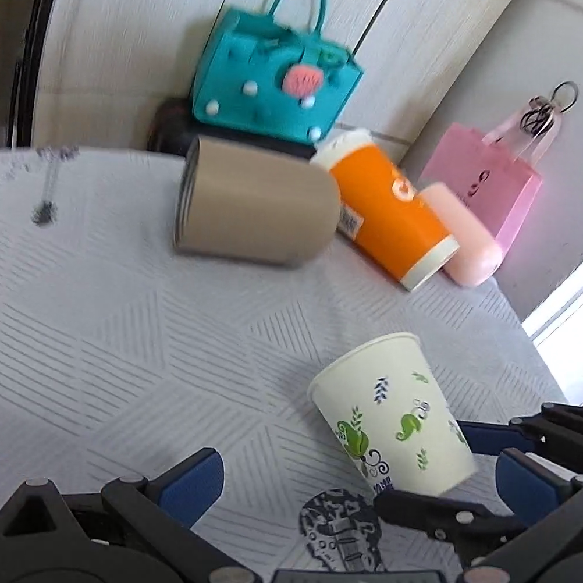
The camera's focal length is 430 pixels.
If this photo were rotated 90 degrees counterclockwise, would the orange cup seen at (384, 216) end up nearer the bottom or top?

top

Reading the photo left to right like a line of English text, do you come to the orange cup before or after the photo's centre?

after

